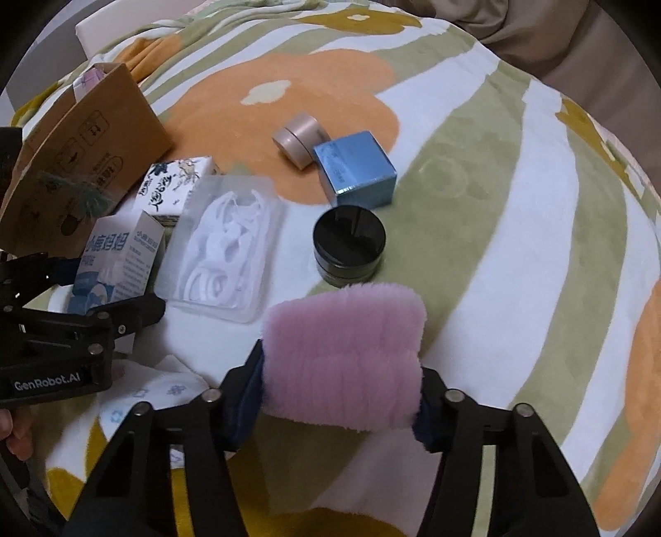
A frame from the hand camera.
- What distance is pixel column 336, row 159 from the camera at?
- Approximately 13.0 centimetres
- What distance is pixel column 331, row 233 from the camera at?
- Approximately 12.0 centimetres
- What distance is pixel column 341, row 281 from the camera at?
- Approximately 13.0 centimetres
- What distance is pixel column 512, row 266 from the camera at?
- Approximately 12.9 centimetres
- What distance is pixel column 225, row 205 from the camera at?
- Approximately 14.1 centimetres
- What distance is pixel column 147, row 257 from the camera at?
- Approximately 12.4 centimetres
